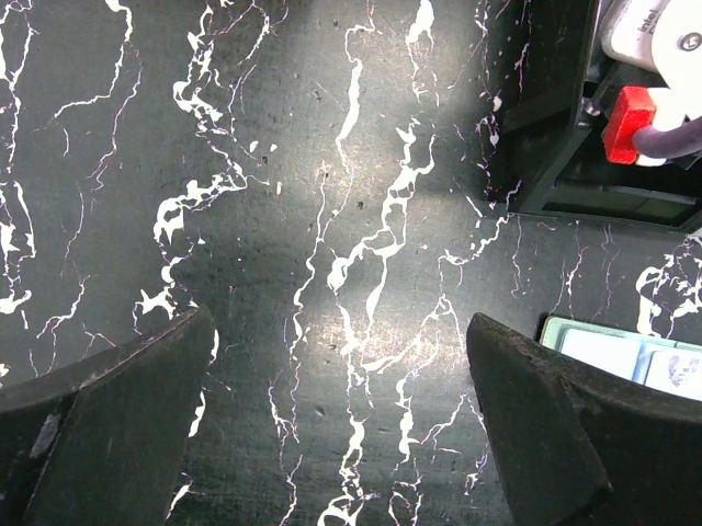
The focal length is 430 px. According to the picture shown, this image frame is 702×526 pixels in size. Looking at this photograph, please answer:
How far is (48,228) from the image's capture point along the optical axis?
0.25 m

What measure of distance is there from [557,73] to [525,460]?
208 millimetres

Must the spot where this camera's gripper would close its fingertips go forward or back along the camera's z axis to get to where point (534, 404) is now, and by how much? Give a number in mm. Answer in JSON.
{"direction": "back", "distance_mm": 54}

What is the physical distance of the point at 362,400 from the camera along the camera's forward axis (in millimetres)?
280

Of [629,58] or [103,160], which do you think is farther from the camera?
[103,160]

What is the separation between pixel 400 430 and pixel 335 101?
8.44 inches

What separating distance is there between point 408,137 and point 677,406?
0.22 metres

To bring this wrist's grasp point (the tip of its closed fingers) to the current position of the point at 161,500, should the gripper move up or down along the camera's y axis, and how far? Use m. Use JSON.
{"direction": "down", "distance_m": 0.041}

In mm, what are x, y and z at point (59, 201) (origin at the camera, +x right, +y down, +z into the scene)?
(-164, -38, 246)

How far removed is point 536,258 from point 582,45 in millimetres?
131

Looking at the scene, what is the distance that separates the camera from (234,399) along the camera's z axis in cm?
27.0

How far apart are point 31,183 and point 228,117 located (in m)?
0.12

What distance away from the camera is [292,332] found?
27.0 cm

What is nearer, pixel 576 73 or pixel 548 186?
pixel 576 73

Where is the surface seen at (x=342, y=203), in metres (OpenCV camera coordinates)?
(0.000, -0.039, 0.265)

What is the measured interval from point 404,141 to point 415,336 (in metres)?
0.12

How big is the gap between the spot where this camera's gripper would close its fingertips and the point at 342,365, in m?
0.13

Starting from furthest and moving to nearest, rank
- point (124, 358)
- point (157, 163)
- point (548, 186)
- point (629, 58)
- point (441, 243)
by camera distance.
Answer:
point (441, 243) → point (157, 163) → point (548, 186) → point (629, 58) → point (124, 358)

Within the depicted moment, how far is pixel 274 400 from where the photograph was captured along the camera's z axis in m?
0.27

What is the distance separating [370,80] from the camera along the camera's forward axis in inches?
10.22

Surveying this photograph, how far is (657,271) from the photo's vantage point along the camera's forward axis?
0.969 ft

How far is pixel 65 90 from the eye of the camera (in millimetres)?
241

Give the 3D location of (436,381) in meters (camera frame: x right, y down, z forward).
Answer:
(0.061, 0.077, 0.284)

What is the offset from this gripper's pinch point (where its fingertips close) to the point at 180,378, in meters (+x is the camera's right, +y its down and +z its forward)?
(-0.044, 0.013, -0.029)

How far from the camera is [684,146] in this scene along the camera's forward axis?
0.16 meters

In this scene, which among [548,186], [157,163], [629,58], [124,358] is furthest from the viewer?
[157,163]

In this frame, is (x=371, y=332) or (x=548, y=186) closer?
(x=548, y=186)
